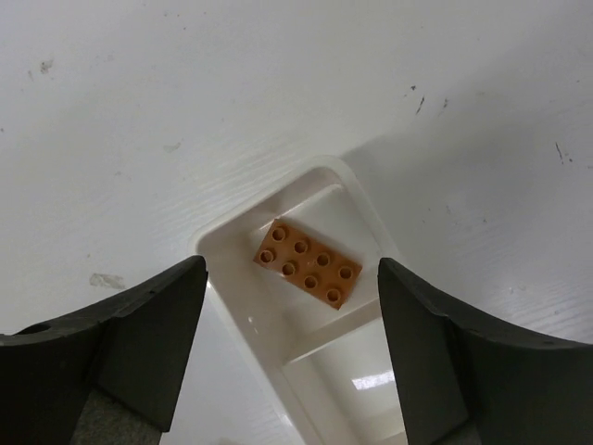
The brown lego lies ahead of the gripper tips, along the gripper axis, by 0.05 metres.
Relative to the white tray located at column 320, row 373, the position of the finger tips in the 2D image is higher.
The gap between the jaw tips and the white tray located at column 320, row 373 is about 0.13 metres.
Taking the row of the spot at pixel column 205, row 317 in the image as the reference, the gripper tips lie above it.
